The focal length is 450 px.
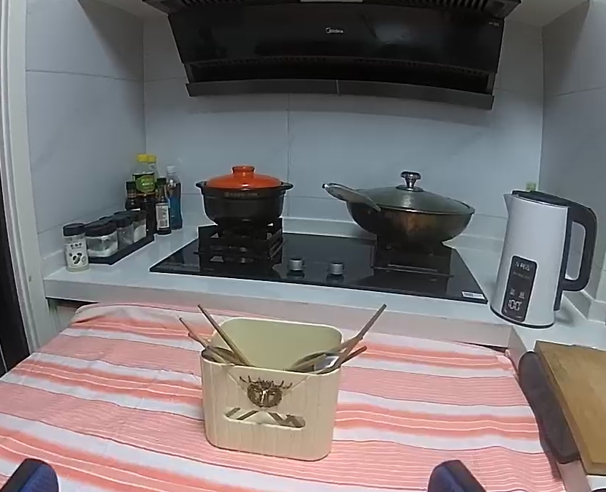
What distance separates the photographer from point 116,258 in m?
1.08

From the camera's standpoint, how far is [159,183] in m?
1.34

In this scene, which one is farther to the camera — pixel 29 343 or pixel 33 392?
pixel 29 343

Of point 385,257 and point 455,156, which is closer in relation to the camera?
point 385,257

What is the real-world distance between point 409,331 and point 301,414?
39.5cm

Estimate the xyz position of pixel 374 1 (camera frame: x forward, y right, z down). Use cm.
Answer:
(101.8, 19.7, -62.9)

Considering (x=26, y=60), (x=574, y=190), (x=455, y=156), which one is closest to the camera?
(x=26, y=60)

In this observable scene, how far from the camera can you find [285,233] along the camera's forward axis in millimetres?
1362

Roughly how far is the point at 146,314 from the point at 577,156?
1.08 m

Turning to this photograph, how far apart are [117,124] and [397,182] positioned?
855 mm

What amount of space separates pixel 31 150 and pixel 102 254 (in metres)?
0.32

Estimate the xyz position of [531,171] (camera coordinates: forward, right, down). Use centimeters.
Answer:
(125.4, 70.7, -25.6)

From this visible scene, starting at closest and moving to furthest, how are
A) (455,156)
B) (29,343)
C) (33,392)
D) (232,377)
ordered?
(232,377) < (33,392) < (29,343) < (455,156)

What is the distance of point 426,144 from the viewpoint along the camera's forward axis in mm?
1300

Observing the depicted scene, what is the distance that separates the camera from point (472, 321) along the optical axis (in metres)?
0.80

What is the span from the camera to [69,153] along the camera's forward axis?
1020 mm

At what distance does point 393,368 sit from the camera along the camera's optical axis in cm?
71.8

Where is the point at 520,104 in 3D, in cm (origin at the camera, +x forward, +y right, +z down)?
(121.6, 67.0, -45.4)

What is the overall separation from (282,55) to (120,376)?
923mm

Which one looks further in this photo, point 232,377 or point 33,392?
point 33,392

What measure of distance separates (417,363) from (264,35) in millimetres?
910

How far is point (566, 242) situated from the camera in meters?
0.74

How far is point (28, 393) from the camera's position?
57.0 centimetres
